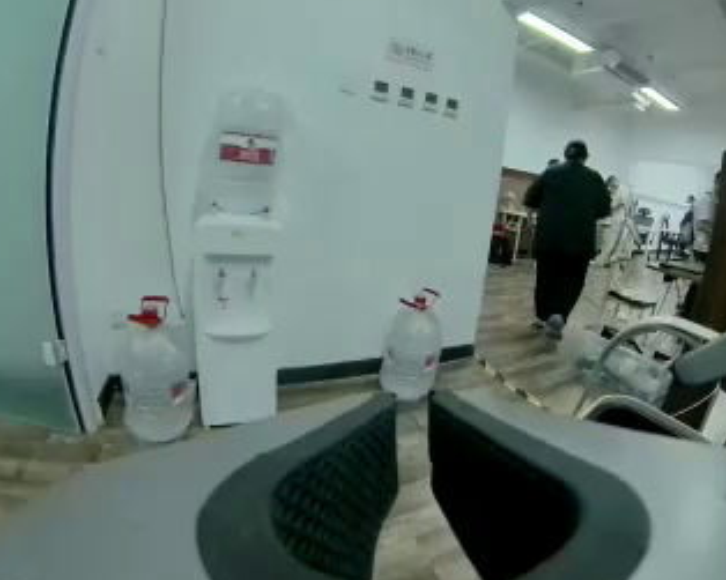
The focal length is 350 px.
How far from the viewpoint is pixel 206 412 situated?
4.284ft

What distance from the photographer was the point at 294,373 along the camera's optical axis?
66.66 inches

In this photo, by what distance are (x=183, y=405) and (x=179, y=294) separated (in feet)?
1.419

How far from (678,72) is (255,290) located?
6303mm

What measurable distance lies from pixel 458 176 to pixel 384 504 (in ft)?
5.731

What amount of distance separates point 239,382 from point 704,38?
5.641m

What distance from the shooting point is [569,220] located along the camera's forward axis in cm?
212.5

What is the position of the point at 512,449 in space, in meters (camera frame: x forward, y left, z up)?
(0.075, -0.034, -0.039)

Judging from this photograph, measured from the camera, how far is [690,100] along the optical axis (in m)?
3.607

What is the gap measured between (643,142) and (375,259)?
218.23 inches

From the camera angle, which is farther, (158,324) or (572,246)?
(572,246)

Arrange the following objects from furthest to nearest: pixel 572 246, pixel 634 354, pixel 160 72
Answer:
1. pixel 572 246
2. pixel 634 354
3. pixel 160 72

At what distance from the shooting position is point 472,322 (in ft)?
6.616

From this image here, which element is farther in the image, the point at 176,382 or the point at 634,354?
the point at 634,354

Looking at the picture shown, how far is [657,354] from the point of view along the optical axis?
67.41 inches

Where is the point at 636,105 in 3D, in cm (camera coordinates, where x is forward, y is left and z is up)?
(381.5, -411.7, 273.2)

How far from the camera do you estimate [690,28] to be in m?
2.259

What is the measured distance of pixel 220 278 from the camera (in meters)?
1.180

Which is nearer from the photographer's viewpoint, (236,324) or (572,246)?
(236,324)

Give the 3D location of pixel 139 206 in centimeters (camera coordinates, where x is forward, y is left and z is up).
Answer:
(121.0, 84.9, 28.7)

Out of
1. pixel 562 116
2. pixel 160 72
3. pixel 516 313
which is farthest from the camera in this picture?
pixel 562 116

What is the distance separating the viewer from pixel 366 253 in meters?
1.620

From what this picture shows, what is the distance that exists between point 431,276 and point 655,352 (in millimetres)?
1520
